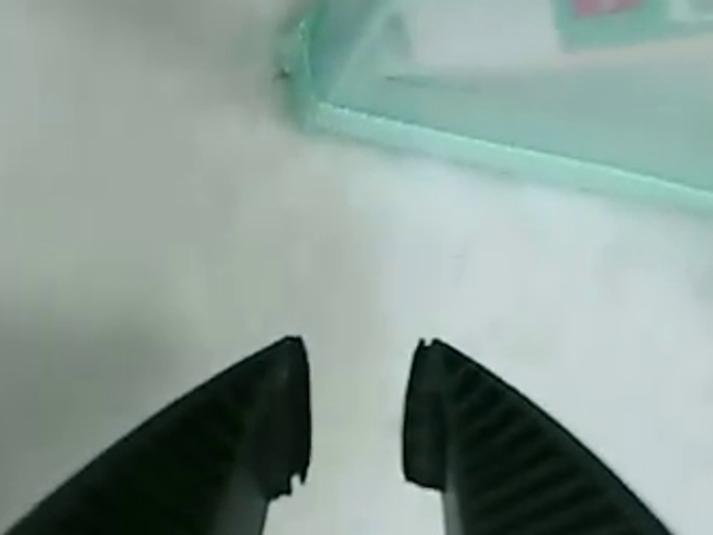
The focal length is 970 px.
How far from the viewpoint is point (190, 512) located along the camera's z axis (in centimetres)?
10.4

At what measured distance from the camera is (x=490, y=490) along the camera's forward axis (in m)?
0.11

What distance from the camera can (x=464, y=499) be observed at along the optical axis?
0.11 metres

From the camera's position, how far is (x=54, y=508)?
0.10 m

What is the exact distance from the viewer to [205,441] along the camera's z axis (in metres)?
0.12

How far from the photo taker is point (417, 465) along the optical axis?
0.13 metres

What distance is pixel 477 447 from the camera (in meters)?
0.12

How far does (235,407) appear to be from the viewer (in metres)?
0.12

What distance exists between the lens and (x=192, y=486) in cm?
10.8
